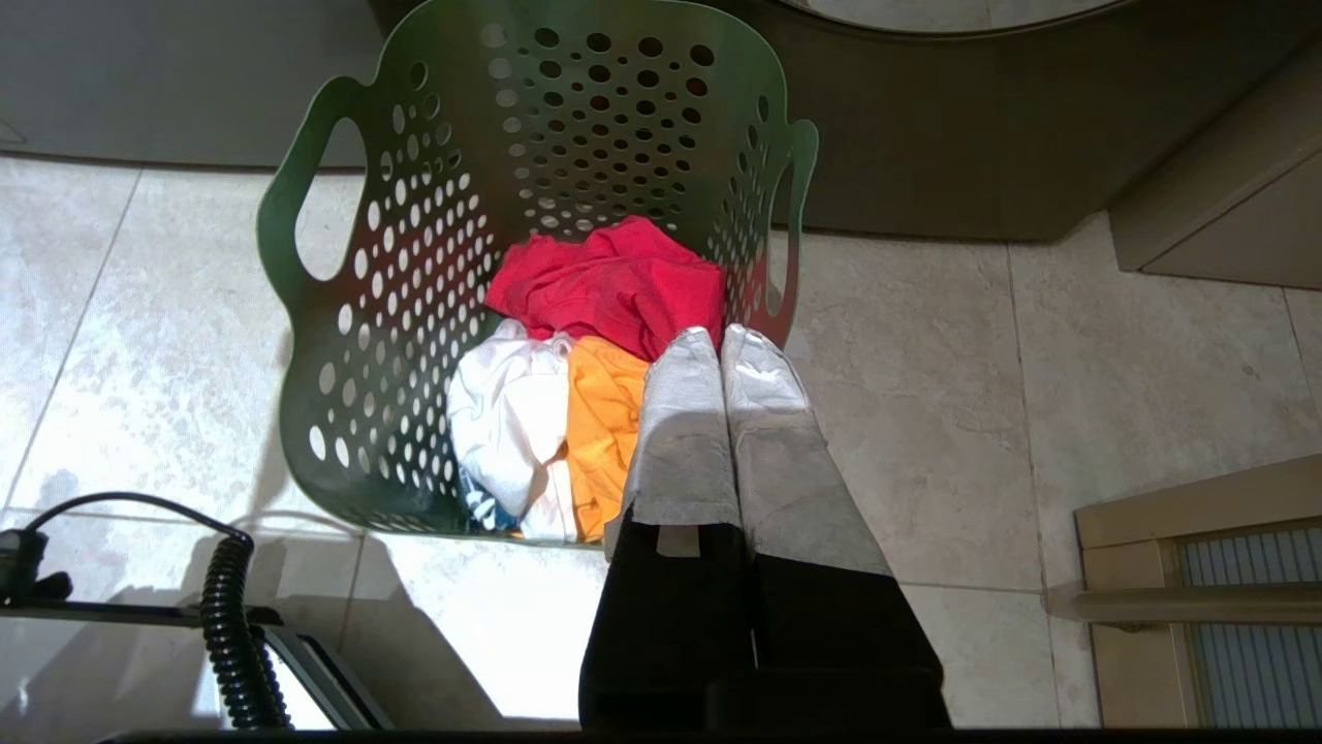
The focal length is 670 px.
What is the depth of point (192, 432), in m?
0.651
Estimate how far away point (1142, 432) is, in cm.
70.5
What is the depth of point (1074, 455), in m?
0.690
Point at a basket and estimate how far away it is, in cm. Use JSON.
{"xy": [413, 309], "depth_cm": 51.1}
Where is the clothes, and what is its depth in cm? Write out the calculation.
Location: (589, 352)
Edges: (578, 540), (612, 343)
Apparent span = sqrt((612 - 578)**2 + (540 - 343)**2) = 200 px
Actual span ~ 17.0 cm
Depth = focal length * actual span / apparent span = 670 * 17.0 / 200 = 57.0 cm
